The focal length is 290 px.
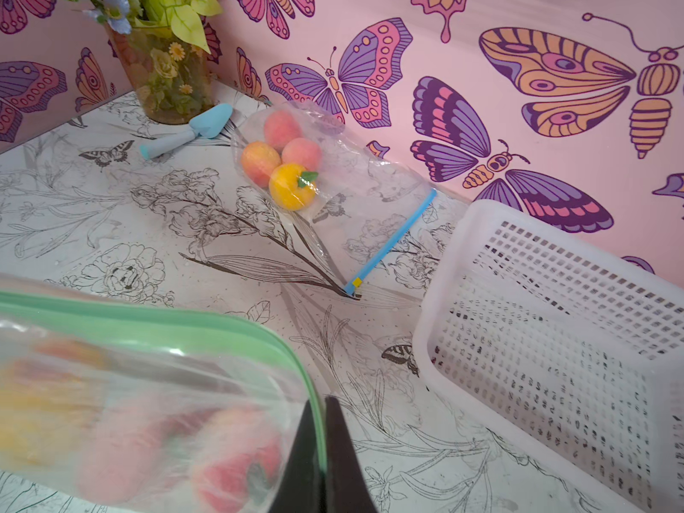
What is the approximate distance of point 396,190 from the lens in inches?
21.64

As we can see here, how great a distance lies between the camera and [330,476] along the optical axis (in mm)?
66

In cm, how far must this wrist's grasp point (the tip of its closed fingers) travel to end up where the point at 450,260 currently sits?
28.6

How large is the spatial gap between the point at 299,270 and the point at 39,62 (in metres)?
0.644

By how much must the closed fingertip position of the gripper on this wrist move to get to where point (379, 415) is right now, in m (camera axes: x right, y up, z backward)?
(0.049, -0.124, -0.249)

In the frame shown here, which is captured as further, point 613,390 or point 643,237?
point 643,237

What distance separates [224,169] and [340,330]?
345 mm

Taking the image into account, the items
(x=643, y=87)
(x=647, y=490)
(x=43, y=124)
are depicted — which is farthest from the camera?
(x=43, y=124)

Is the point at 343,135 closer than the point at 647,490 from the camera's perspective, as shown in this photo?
No

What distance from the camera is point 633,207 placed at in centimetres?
47.1

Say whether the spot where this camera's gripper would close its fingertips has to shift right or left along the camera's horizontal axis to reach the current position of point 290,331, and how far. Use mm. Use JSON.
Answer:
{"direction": "left", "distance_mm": 63}

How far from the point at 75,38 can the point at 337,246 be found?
671 millimetres

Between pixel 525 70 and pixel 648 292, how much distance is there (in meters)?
0.310

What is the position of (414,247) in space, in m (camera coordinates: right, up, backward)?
(0.118, 0.014, -0.485)

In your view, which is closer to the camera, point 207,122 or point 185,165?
point 185,165

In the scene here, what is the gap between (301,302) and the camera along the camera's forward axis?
402 millimetres

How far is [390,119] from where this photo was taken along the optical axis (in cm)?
56.0

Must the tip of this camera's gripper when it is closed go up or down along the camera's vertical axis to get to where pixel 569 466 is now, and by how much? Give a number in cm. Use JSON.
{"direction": "down", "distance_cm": 10.7}

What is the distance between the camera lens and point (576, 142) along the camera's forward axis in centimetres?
45.0

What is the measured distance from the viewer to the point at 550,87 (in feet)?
1.384

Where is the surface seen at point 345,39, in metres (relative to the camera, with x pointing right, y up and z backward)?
(0.004, 0.358, -0.506)

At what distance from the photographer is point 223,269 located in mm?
410

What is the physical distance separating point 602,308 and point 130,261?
2.140 ft

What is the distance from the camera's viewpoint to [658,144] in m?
0.412

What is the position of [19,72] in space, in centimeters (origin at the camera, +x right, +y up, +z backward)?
(-60.5, 32.2, -49.0)

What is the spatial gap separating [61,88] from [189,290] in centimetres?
55.4

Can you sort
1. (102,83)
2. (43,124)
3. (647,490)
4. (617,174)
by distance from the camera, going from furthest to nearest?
(102,83) → (43,124) → (617,174) → (647,490)
